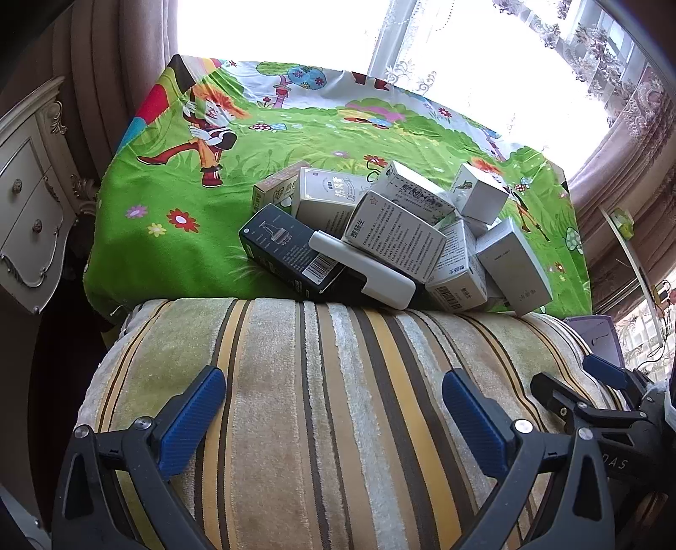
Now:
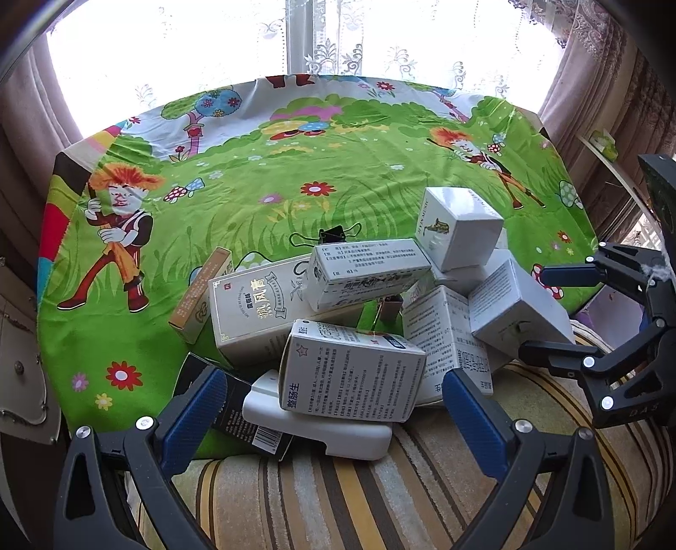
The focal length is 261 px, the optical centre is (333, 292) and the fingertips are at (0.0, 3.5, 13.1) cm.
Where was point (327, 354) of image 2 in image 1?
[388, 209]
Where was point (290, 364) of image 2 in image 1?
[364, 206]
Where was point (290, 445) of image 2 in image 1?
[335, 279]
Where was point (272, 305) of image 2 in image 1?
[346, 192]
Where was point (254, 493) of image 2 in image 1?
[291, 310]
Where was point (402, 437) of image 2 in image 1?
[415, 311]
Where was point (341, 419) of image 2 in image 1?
[382, 260]
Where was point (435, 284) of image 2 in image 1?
[456, 219]
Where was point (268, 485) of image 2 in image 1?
[304, 308]
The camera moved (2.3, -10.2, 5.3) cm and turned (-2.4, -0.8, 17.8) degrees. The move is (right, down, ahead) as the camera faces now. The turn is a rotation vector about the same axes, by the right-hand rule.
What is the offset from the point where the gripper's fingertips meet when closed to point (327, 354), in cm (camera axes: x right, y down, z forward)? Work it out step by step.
Match in image 1: (388, 209)
Lens distortion: small
Without the rotation = (388, 209) rotated by (2.4, 0.8, -17.8) degrees = (362, 183)
Shift in y = 183 - 354 = -171 px
Pixels from centre = 183 - 292 = -109 px
Depth = (focal length * move down - pixels from centre * move ahead) / shift = (261 * (-10.2) - (-109) * 5.3) / (-171) = (-2662.2 - (-577.7)) / (-171) = -2084.5 / (-171) = 12.2 cm
Right of the camera = (x - centre x) * depth / focal length = (327 - 333) * 12.2 / 261 = -0.3 cm
Down from the camera = (y - centre y) * depth / focal length = (354 - 292) * 12.2 / 261 = 2.9 cm
From the fingertips = (right, down, depth) - fingertips = (-0.3, 2.9, 12.2) - (0.0, 3.5, 13.1) = (-0.3, -0.6, -0.9) cm
Would closing now pinch that exact spot? yes
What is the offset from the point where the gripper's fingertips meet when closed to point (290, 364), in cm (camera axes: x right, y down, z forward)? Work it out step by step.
Match in image 1: (364, 206)
Lens distortion: small
Without the rotation = (364, 206) rotated by (2.4, 0.8, -17.8) degrees = (338, 188)
Shift in y = 188 - 364 = -176 px
Pixels from centre = 188 - 292 = -104 px
Depth = (focal length * move down - pixels from centre * move ahead) / shift = (261 * (-10.2) - (-104) * 5.3) / (-176) = (-2662.2 - (-551.2)) / (-176) = -2111 / (-176) = 12.0 cm
Right of the camera = (x - centre x) * depth / focal length = (290 - 333) * 12.0 / 261 = -2.0 cm
Down from the camera = (y - centre y) * depth / focal length = (364 - 292) * 12.0 / 261 = 3.3 cm
From the fingertips = (right, down, depth) - fingertips = (-2.0, 3.3, 12.0) - (0.0, 3.5, 13.1) = (-2.0, -0.2, -1.1) cm
Would closing now pinch that exact spot? maybe
